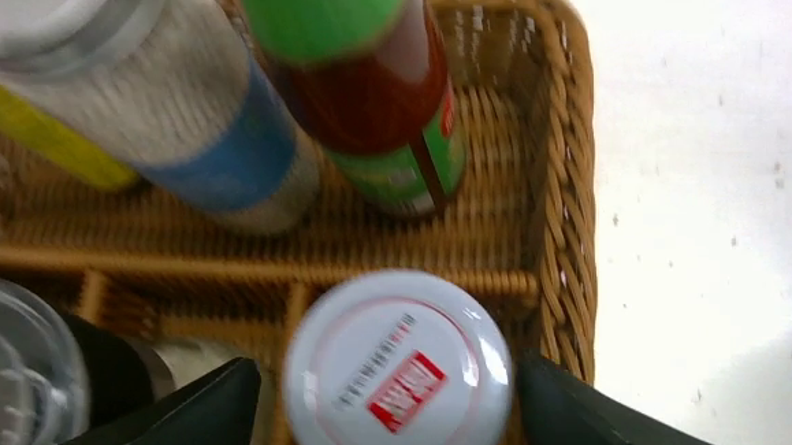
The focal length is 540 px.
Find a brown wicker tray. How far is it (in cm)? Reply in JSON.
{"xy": [145, 269], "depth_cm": 20.5}
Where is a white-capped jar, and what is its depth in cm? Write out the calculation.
Position in the image: (397, 367)
Edges: (283, 386), (512, 386)
Span in the image = 512 - 283 = 229 px
Actual span ≈ 6.1 cm
Depth = focal length · actual span / span in the image = 540 · 6.1 / 229 = 14.4 cm
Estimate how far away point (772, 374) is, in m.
0.229
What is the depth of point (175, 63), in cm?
14.0
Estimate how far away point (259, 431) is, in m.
0.237
